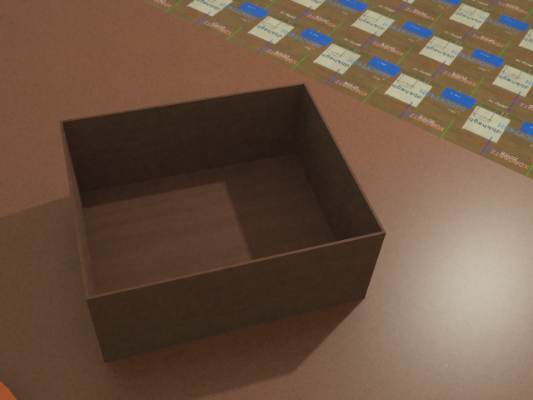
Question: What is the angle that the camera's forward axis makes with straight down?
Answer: 41 deg

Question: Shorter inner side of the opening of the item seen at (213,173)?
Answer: 13.5 cm

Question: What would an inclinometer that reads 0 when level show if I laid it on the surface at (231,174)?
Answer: 0 deg

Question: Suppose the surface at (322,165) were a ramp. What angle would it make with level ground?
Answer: 90 deg

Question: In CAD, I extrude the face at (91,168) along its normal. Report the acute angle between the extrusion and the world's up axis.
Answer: 90 deg

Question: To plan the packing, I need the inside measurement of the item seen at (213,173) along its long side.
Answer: 16.6 cm

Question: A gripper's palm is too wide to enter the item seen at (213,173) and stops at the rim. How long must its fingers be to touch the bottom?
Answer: 6.9 cm

